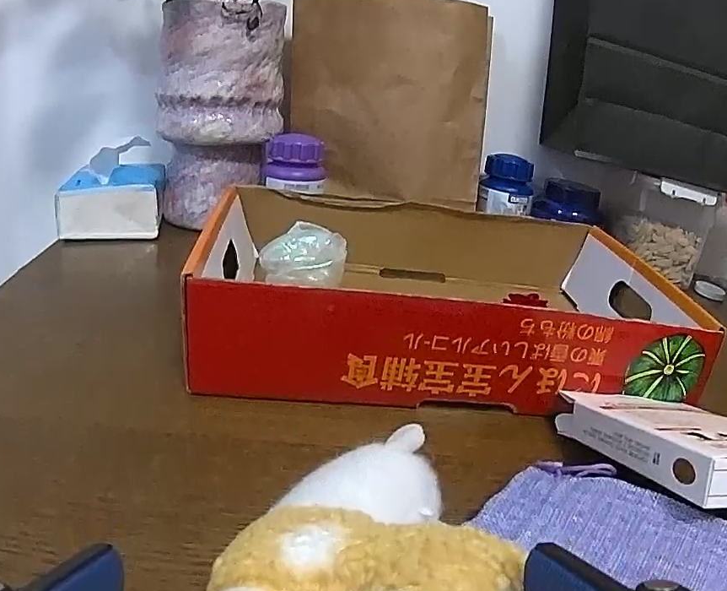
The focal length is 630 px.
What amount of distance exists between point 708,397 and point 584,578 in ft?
1.261

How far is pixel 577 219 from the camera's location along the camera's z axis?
0.666 meters

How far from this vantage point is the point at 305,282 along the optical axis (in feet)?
1.409

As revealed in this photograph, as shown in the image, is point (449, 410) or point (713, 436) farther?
point (449, 410)

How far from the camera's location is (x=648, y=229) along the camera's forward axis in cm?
63.8

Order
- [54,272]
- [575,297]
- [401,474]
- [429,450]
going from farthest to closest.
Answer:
[575,297] > [54,272] > [429,450] > [401,474]

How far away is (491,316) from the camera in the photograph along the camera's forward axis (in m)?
0.329

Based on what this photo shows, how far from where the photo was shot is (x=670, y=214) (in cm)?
63.1

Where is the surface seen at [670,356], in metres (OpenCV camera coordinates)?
(0.188, 0.031, 0.351)

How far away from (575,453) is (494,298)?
0.229 m

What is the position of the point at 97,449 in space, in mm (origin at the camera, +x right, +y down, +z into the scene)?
(-131, 73, 283)

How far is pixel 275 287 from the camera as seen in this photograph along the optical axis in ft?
1.027

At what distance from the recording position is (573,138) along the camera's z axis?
0.602 meters

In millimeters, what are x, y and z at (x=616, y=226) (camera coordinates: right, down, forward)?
(286, -85, 676)

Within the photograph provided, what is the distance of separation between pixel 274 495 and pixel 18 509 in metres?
0.118

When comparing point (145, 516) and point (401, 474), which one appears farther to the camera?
point (145, 516)

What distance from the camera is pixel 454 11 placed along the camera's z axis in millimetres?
592

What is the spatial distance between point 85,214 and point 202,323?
0.319 meters

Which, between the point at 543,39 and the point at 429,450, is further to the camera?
the point at 543,39

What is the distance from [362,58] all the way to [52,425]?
0.470 meters

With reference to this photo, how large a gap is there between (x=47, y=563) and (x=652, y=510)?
0.244 meters

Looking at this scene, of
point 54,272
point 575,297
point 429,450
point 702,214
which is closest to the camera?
point 429,450

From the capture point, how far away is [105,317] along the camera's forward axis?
42.0cm
